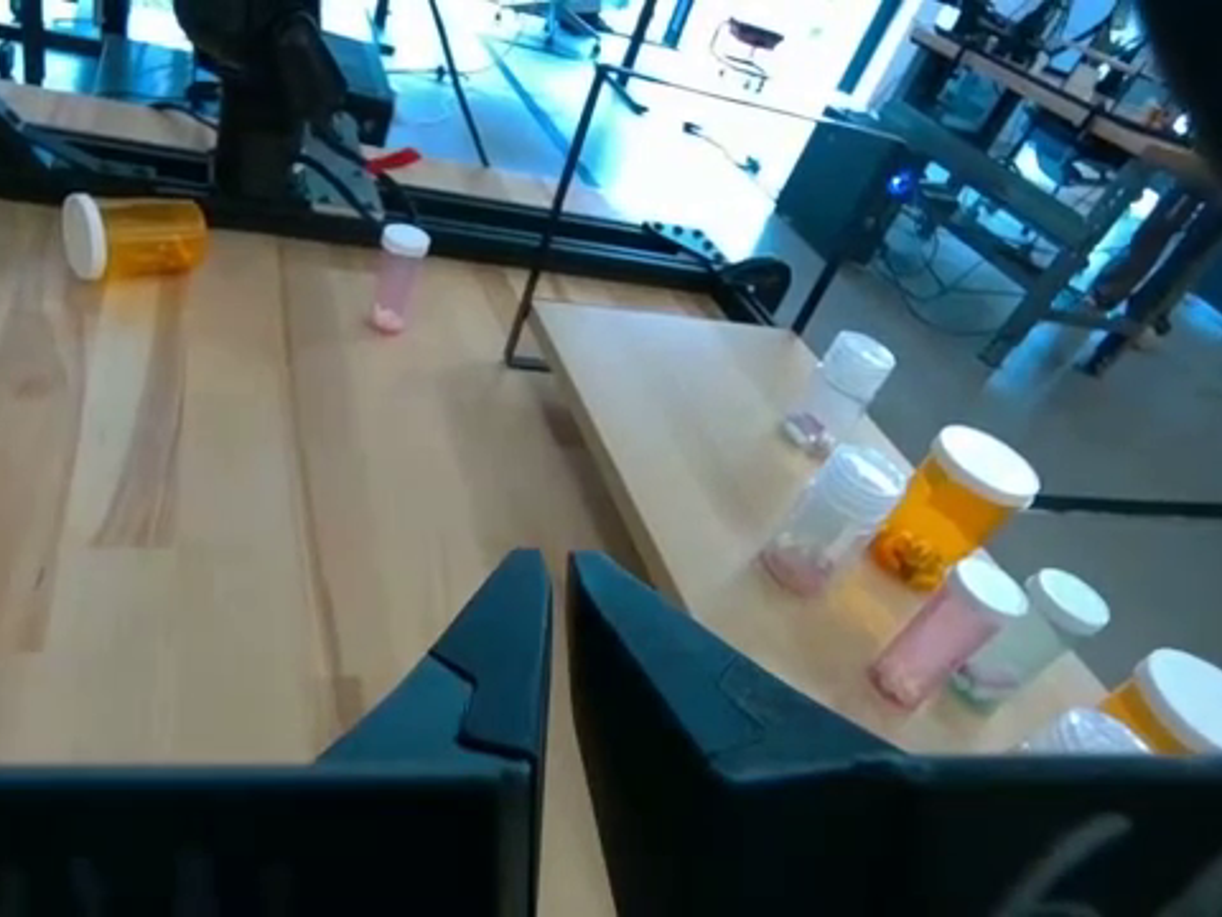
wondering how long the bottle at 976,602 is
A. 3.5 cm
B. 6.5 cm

B.

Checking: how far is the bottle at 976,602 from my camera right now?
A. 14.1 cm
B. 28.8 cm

B.

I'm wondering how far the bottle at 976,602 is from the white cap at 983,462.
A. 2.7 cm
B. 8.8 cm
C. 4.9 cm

B.

